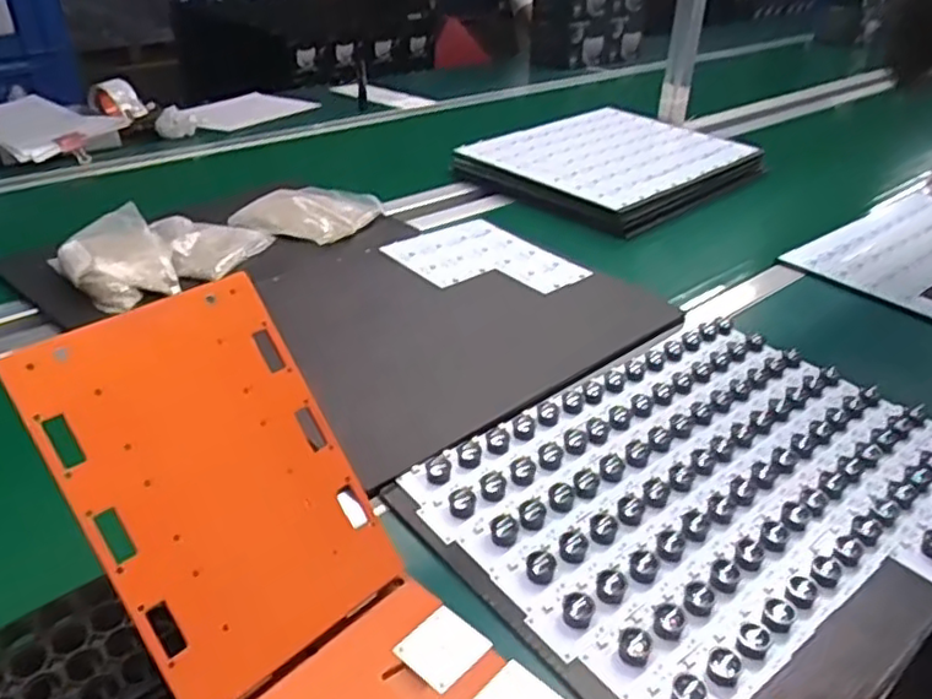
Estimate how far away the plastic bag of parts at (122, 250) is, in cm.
92.4
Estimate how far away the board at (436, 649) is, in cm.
47.5
